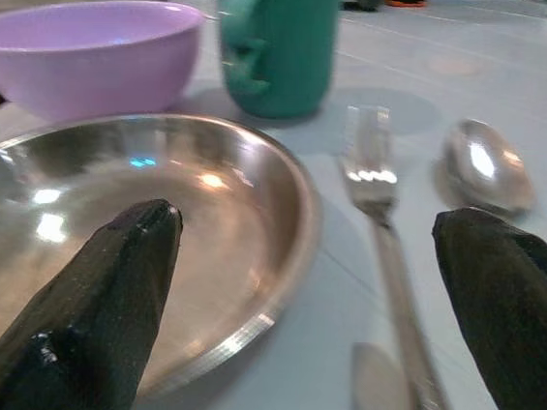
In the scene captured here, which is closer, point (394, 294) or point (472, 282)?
point (472, 282)

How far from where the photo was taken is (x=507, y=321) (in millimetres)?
70

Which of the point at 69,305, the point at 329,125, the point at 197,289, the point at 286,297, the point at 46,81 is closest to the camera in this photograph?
the point at 69,305

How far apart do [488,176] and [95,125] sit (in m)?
0.196

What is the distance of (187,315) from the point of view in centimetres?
14.5

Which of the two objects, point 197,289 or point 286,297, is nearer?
point 286,297

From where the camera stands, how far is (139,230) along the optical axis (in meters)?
0.079

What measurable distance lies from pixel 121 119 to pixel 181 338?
0.117 meters

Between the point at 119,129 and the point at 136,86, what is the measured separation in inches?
1.09

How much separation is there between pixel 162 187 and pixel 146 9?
179 millimetres

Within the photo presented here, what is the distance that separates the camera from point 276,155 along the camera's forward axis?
7.05 inches

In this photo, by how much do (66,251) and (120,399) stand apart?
12.2cm

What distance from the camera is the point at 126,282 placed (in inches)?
2.72

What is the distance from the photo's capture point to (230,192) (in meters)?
0.187

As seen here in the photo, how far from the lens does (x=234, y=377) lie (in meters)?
0.125

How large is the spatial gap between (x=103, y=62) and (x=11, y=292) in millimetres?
114

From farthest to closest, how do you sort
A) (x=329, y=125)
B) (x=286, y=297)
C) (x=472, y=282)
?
(x=329, y=125)
(x=286, y=297)
(x=472, y=282)

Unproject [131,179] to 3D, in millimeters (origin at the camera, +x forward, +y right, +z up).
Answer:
(198, -72, 13)

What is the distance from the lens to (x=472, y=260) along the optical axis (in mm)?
82

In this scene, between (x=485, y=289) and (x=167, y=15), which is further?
(x=167, y=15)

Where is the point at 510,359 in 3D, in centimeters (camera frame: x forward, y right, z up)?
(6.9, 4.2, -2.7)

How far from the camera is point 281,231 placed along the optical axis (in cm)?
16.4

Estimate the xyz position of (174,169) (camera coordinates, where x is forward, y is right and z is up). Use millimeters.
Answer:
(200, -50, 18)
